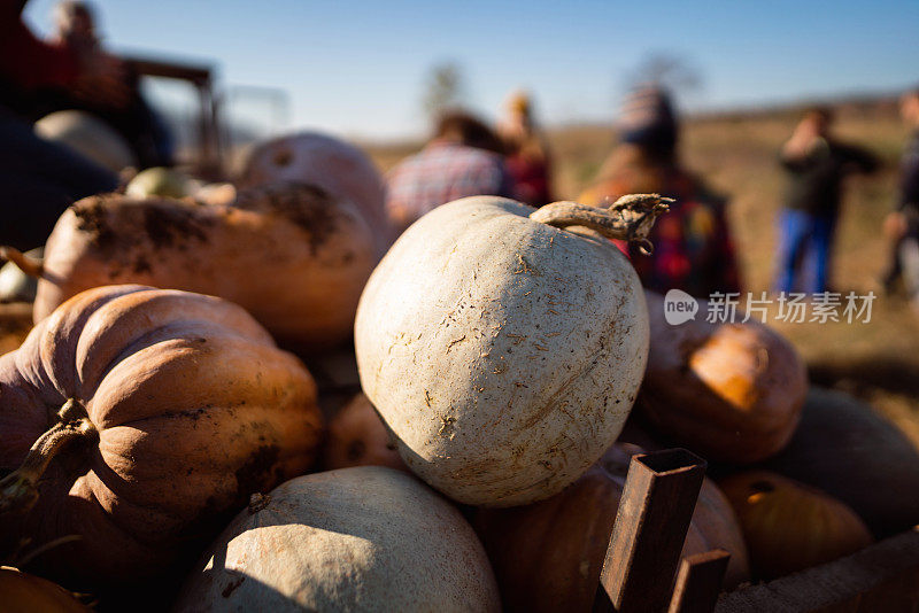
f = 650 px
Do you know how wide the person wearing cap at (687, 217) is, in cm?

48cm

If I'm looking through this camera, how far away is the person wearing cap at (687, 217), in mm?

2514mm

